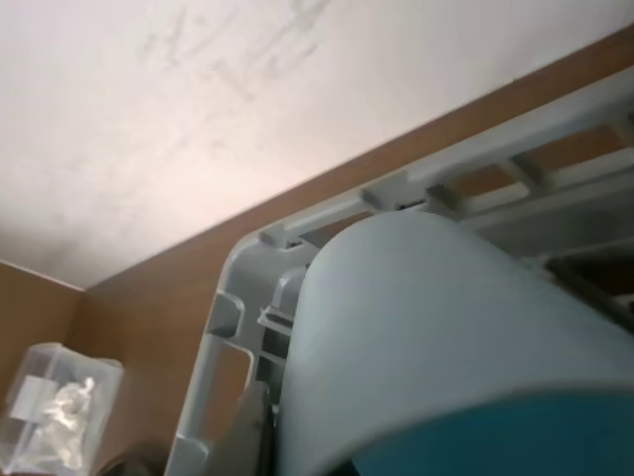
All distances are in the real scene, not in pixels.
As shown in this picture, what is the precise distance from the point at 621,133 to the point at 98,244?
849 mm

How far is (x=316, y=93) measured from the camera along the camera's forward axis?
1.254ft

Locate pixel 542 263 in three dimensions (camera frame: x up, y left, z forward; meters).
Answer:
(-0.013, -0.113, 0.245)

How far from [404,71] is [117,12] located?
0.22 meters

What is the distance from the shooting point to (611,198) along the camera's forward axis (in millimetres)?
195

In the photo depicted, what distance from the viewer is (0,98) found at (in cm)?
46.8

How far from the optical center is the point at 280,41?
33.7cm

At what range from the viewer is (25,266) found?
111.3 centimetres

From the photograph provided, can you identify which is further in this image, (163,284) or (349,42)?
(163,284)

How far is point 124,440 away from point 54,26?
50.8 cm

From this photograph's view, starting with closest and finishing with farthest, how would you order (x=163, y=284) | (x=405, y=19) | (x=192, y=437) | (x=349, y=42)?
(x=192, y=437) < (x=405, y=19) < (x=349, y=42) < (x=163, y=284)

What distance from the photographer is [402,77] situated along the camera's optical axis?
35.1 centimetres

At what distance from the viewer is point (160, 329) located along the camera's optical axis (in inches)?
26.18

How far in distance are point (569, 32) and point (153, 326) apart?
62.2 centimetres

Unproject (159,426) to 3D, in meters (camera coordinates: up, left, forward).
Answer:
(-0.224, 0.188, 0.542)

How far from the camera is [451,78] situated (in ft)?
1.13

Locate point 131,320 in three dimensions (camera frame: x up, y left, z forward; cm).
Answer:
(-14.4, 32.1, 78.6)

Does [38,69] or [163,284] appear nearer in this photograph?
[38,69]

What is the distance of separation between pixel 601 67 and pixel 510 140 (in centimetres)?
15.5

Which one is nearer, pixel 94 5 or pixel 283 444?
pixel 283 444

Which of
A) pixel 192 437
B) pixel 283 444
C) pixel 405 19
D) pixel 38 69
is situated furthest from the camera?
pixel 38 69

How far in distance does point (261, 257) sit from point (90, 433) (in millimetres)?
562

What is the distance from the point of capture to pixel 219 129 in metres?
0.45
